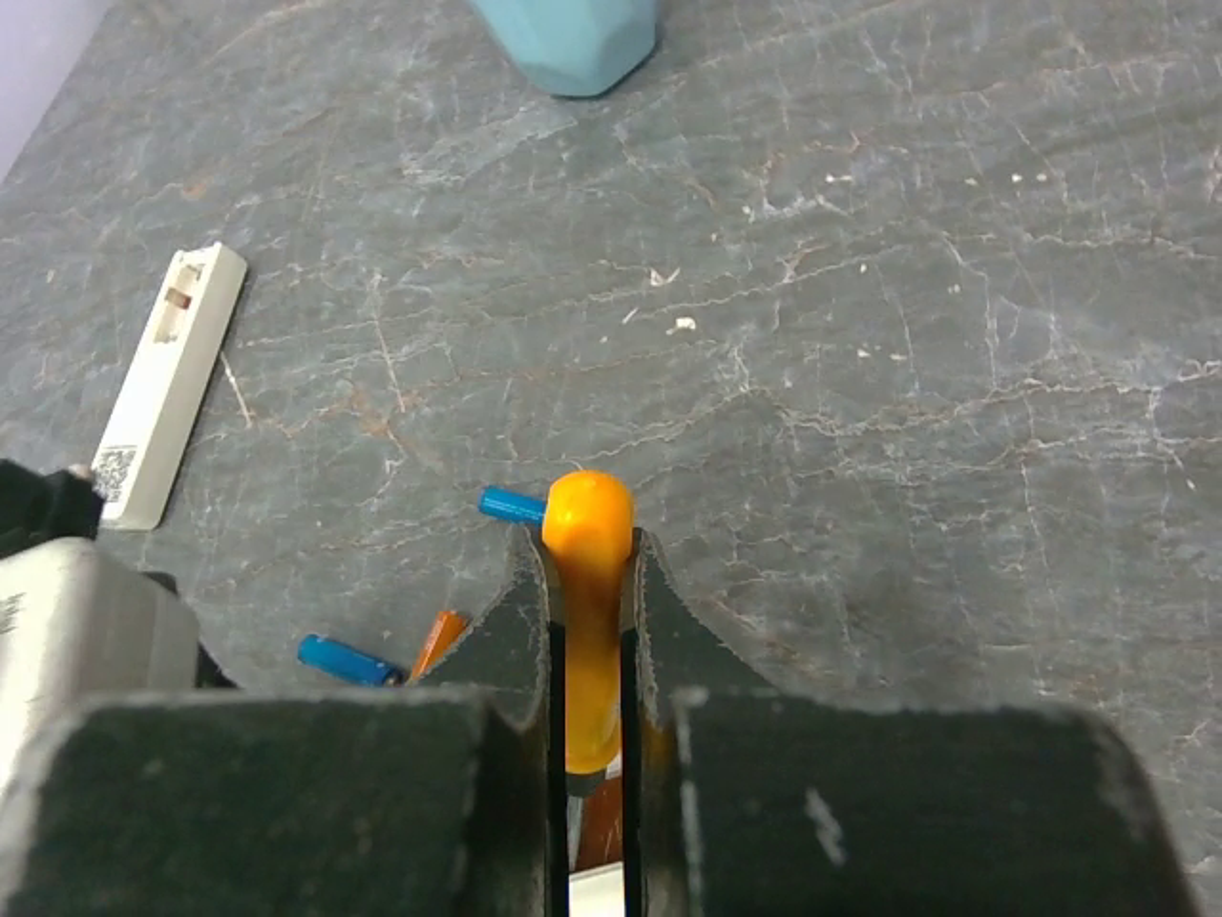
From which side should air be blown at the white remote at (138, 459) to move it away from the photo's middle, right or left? right
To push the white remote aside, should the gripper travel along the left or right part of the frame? left
